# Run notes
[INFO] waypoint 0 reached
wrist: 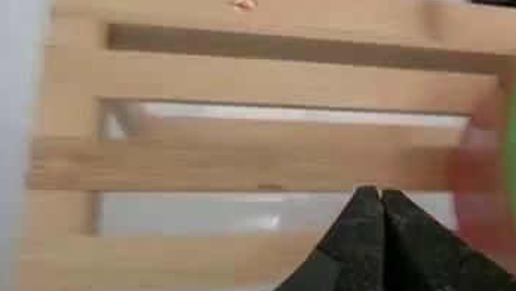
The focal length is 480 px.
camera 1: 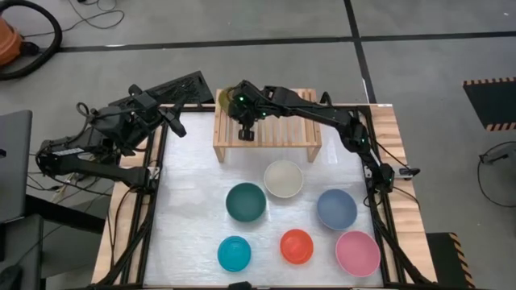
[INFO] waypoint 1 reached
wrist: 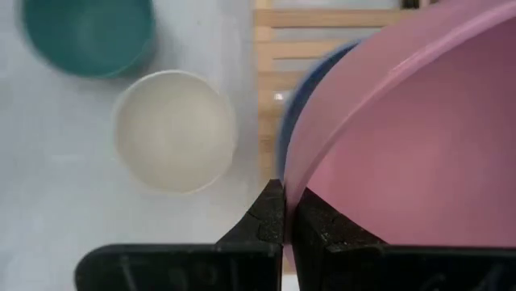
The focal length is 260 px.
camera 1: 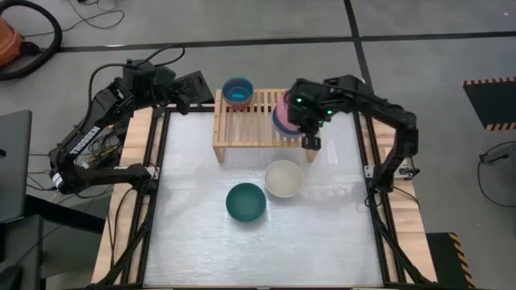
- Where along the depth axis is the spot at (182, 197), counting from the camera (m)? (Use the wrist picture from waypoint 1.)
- 0.392 metres
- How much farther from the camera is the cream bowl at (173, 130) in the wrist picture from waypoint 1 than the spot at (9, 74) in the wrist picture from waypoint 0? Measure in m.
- 0.060 metres
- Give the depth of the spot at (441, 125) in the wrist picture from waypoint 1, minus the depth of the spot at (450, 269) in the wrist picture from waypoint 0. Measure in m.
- 0.069 metres
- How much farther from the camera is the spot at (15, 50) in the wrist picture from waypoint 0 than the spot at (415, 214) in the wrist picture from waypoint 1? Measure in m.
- 0.174 metres
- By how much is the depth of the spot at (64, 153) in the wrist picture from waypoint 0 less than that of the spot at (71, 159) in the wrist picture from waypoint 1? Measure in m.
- 0.234 metres
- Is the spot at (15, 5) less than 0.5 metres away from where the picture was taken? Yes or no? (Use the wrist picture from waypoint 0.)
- yes
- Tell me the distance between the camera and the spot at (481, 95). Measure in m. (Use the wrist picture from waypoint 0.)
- 0.160 metres
